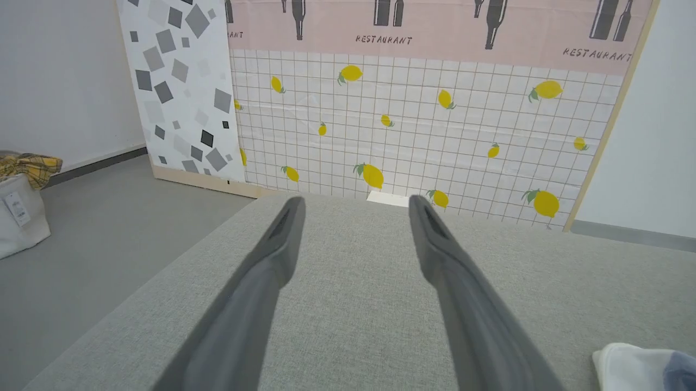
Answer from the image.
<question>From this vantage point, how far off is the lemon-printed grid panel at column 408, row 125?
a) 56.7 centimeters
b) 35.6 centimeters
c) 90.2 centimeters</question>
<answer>c)</answer>
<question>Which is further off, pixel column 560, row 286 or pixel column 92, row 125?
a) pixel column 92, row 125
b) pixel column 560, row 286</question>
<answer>a)</answer>
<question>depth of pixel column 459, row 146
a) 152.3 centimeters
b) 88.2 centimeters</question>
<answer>b)</answer>
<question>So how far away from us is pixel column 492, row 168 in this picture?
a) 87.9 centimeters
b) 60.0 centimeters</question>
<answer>a)</answer>
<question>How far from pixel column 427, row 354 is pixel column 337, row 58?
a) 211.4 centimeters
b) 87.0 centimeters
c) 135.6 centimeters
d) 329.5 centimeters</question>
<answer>b)</answer>
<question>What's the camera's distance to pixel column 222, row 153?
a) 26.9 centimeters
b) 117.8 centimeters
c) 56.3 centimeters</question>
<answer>b)</answer>
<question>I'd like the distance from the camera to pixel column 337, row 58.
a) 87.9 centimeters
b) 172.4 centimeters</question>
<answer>a)</answer>
